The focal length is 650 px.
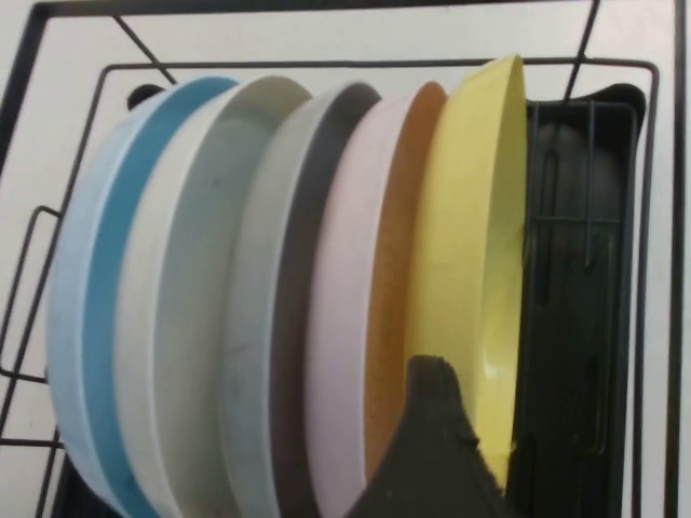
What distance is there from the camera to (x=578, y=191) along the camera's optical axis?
1.138ft

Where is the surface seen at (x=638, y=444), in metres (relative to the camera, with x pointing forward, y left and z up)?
(0.318, -0.144, -0.085)

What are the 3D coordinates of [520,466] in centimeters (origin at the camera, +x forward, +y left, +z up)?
(32.0, -8.9, -9.7)

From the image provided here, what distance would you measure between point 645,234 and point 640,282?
0.026 m

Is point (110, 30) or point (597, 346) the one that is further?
point (110, 30)

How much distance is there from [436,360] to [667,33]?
33.6 centimetres

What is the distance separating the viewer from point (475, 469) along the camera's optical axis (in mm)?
75

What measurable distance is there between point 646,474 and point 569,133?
17.8 cm

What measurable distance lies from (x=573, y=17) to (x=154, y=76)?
0.268 m

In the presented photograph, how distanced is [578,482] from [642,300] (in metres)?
0.096

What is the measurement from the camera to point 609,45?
1.222ft

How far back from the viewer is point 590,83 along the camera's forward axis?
36.8 cm

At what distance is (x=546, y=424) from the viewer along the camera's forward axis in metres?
0.322

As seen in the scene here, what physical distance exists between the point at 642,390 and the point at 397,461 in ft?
0.958

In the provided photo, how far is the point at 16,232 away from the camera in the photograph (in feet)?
1.469

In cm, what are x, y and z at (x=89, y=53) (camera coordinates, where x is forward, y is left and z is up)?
(47.6, 18.0, 15.5)

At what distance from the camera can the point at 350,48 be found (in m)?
0.423

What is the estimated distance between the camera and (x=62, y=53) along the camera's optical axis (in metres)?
0.483

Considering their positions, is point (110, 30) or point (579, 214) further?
point (110, 30)

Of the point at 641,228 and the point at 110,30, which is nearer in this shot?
the point at 641,228

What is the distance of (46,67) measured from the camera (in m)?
0.482
